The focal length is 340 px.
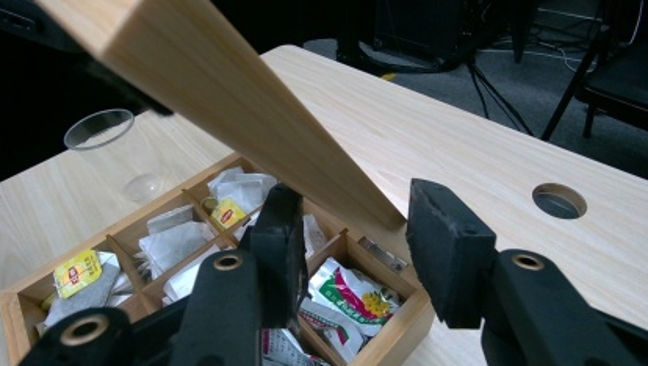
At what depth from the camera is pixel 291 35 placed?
1.47 meters

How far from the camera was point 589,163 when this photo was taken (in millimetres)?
384

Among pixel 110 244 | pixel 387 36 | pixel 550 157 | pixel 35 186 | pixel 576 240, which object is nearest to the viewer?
pixel 110 244

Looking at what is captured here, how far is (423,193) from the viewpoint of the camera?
93mm

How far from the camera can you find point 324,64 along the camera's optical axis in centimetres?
60.3

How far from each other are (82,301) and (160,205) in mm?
90

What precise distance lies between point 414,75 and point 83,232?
65.25 inches

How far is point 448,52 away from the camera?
1663mm

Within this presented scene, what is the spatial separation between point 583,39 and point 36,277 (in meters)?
2.37

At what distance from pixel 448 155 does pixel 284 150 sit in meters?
0.38

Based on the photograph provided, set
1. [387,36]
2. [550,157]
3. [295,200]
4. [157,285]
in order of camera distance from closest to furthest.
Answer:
[295,200] → [157,285] → [550,157] → [387,36]

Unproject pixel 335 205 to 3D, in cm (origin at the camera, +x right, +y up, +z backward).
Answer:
(0.3, -0.6, -8.6)

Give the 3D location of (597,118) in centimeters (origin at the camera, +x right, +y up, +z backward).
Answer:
(112.9, 26.8, -138.6)

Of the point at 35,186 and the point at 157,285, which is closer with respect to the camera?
the point at 157,285

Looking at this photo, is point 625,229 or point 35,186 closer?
point 625,229

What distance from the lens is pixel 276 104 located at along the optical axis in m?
0.06

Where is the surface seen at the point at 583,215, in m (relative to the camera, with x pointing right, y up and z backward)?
(0.264, -0.033, -0.342)

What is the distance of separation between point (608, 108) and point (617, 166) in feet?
1.67

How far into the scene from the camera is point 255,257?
0.234 ft

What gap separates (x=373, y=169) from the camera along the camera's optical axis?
1.342 ft

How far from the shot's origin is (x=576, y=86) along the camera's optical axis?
916mm

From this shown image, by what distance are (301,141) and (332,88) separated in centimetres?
50.2

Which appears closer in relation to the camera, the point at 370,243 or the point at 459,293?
the point at 459,293
